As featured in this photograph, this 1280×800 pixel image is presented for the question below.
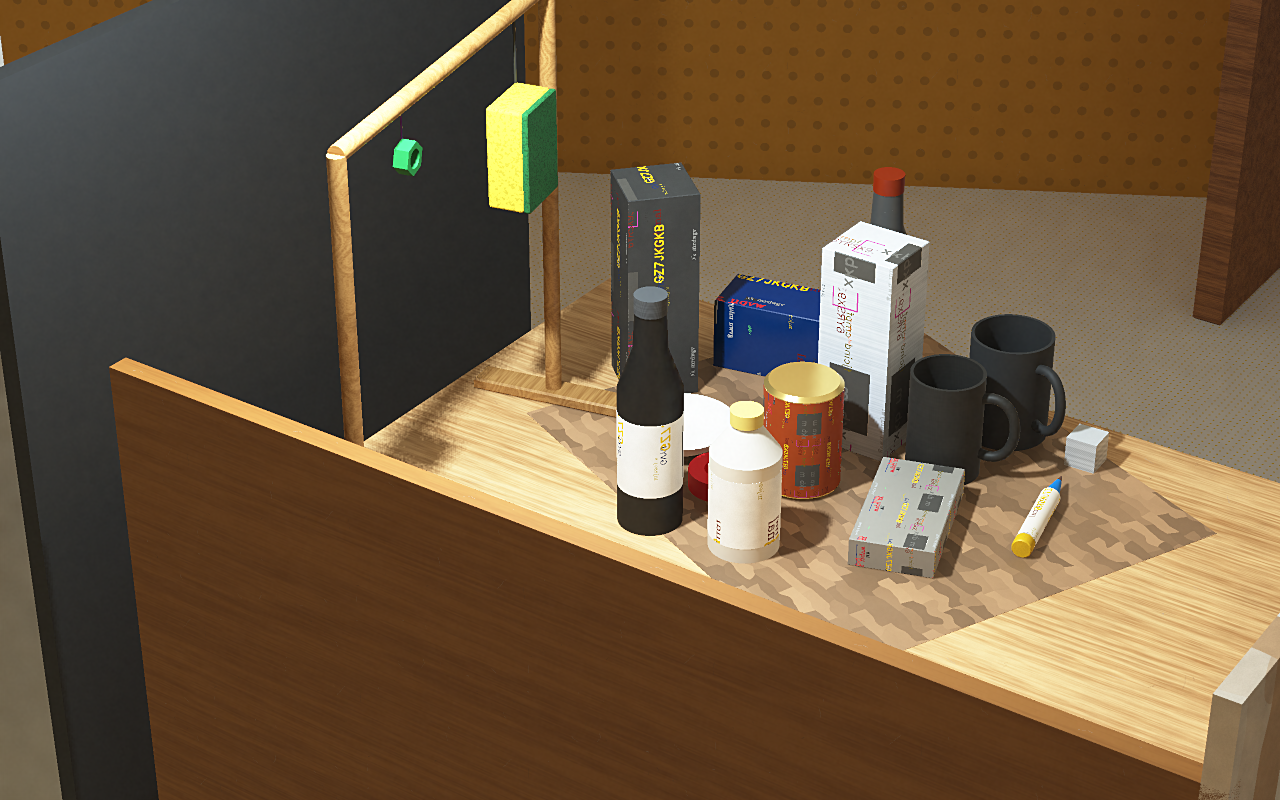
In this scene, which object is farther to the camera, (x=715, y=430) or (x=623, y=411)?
(x=715, y=430)

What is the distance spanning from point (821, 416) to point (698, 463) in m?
0.136

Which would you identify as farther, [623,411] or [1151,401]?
[1151,401]

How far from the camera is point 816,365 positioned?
242.3 cm

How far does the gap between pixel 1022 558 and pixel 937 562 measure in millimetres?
79

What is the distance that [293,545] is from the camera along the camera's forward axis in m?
2.158

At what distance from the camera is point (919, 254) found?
7.941 ft

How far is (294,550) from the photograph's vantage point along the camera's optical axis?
2.160m

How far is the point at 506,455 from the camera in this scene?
249.7 cm

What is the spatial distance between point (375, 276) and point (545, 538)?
75.5 centimetres

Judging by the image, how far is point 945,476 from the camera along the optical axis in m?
2.411

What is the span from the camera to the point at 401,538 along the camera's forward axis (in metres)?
2.077

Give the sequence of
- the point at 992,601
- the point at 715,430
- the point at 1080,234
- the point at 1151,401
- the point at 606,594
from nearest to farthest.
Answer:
the point at 606,594, the point at 992,601, the point at 715,430, the point at 1151,401, the point at 1080,234

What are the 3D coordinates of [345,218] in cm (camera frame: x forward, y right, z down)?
(207.7, -23.3, -14.4)

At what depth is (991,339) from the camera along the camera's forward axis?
2526mm

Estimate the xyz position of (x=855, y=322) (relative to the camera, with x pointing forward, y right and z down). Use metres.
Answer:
(2.433, 0.200, -0.072)

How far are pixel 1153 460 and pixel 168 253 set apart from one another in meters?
0.941
